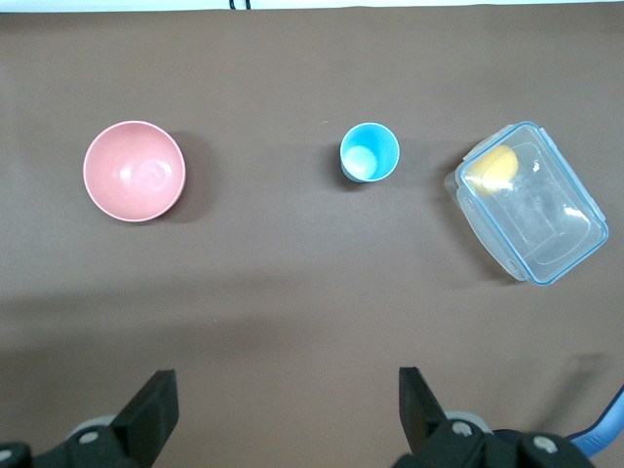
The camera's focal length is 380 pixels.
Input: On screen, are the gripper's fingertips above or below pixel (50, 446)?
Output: above
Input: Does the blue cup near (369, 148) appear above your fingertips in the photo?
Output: yes
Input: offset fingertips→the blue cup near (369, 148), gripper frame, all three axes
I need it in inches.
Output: 3.8 inches to the right, then 5.6 inches up, then 16.2 inches forward
